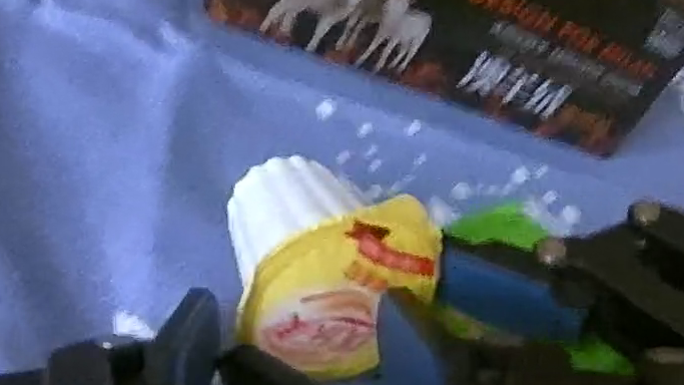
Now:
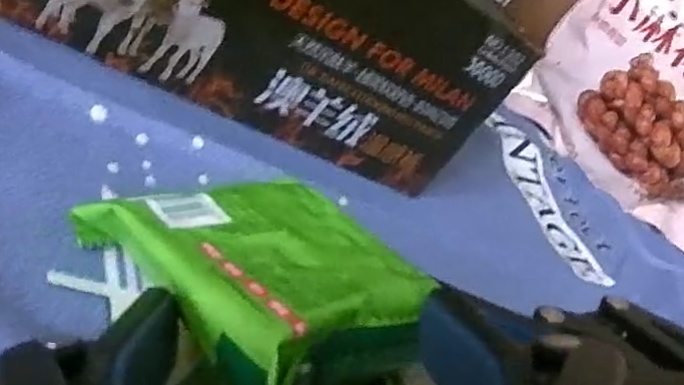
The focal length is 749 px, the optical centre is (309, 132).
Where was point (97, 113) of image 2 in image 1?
[325, 109]
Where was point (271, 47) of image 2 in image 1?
[472, 36]
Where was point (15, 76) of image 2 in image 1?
[251, 82]
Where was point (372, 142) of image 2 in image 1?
[565, 112]
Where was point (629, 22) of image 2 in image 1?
out of view
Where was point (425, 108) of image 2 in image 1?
[612, 79]
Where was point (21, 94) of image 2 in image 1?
[258, 98]
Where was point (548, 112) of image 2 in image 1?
out of view
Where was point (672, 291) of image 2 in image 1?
out of view
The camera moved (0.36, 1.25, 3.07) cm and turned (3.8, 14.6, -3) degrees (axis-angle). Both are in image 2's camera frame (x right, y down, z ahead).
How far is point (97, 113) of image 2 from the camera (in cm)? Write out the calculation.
Same point in image 1: (325, 109)
Lens distortion: small
Without the rotation = (325, 109) rotated by (-3.8, -14.6, 3) degrees = (131, 155)
Disparity in y = 155 − 113 = 42 px
Pixels from centre = 155 − 132 = 23 px
Depth = (focal length × move down − pixels from centre × move ahead) ÷ disparity = (749 × 1.25 − 23 × 3.07) ÷ 42 = (936.25 − 70.61) ÷ 42 = 865.64 ÷ 42 = 20.6 cm
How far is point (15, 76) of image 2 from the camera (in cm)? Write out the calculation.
Same point in image 1: (251, 82)
Lens distortion: too large to triangulate
Estimated depth ≈ 19.5 cm
